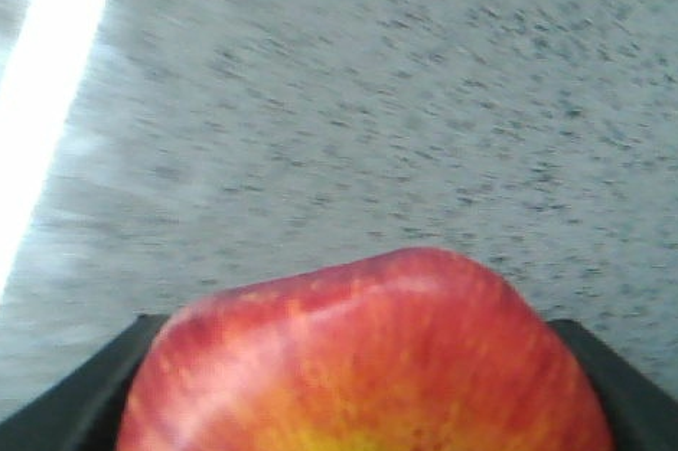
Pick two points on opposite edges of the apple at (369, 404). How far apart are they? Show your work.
Physical size: about 5.8 cm
Edges: (126, 404), (599, 404)
Size in the image = 599 - 126 = 473 px
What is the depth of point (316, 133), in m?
0.240
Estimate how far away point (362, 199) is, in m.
0.235
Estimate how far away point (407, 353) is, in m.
0.080
